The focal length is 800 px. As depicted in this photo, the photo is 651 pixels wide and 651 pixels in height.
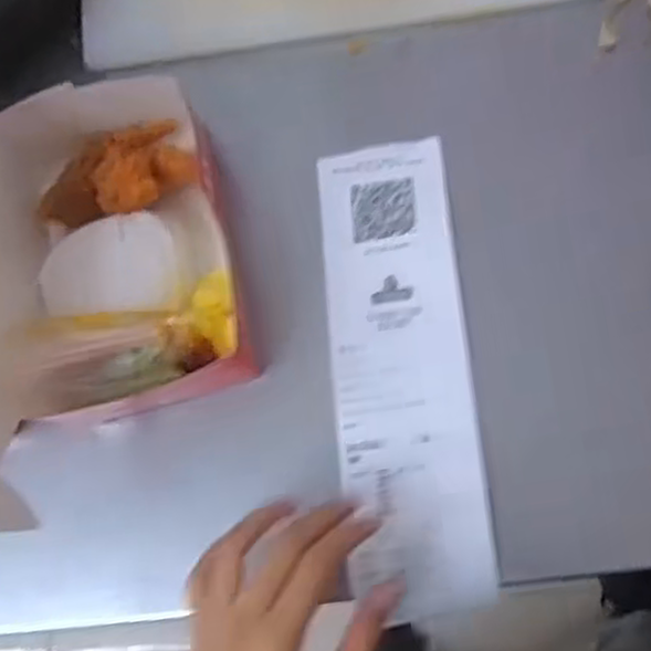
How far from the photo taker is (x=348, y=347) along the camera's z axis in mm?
478

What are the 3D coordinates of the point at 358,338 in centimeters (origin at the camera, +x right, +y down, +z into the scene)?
(2.0, 0.8, 47.9)

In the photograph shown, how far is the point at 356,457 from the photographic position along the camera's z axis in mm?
461

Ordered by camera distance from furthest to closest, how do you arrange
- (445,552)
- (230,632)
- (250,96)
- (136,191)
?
(250,96) > (136,191) > (445,552) > (230,632)

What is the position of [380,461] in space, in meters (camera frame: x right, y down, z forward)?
(0.032, 0.077, 0.458)

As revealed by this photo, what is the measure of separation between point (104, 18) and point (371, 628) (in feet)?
1.356

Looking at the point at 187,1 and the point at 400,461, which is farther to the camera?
the point at 187,1

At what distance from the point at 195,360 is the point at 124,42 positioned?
0.230 metres

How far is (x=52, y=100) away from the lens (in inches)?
18.74

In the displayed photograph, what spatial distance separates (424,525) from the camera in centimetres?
43.7

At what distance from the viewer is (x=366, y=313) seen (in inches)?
18.94

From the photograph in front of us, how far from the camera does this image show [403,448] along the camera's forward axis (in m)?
0.457

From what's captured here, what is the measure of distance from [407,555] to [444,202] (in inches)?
8.09

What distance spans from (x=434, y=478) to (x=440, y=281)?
114mm

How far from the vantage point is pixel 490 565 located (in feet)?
1.419

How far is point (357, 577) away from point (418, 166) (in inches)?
9.67

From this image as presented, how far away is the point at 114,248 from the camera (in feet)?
1.526

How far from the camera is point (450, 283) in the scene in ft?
1.539

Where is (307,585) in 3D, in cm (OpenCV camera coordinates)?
(-0.7, 11.9, 37.9)

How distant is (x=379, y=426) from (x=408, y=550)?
7.1 centimetres

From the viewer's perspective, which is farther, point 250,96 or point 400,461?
point 250,96

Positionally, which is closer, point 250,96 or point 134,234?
point 134,234

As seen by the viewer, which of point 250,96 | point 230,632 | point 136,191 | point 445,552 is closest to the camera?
point 230,632
